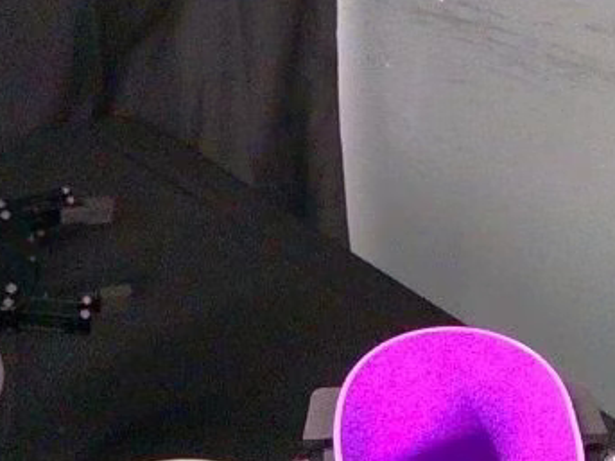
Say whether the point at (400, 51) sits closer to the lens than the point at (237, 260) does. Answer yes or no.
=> No.
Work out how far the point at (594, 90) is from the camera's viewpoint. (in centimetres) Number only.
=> 72.4
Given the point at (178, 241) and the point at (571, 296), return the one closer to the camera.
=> point at (178, 241)
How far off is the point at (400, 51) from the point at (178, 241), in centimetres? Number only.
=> 42.2
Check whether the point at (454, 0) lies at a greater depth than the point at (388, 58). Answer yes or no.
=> No.
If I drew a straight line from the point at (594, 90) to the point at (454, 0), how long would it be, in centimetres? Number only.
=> 21.5
